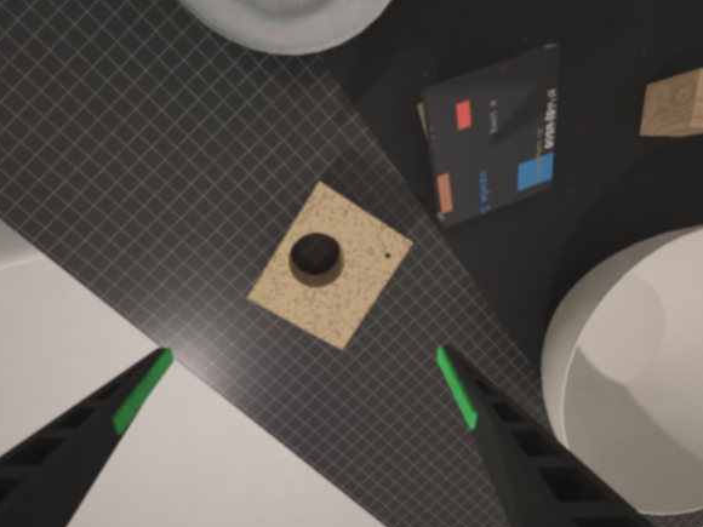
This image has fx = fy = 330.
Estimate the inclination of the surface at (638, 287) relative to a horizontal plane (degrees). 0
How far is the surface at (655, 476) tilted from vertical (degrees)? 27
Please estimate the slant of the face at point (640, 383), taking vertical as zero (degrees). 50
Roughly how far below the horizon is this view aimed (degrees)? 75
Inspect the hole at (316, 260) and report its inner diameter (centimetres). 3.9
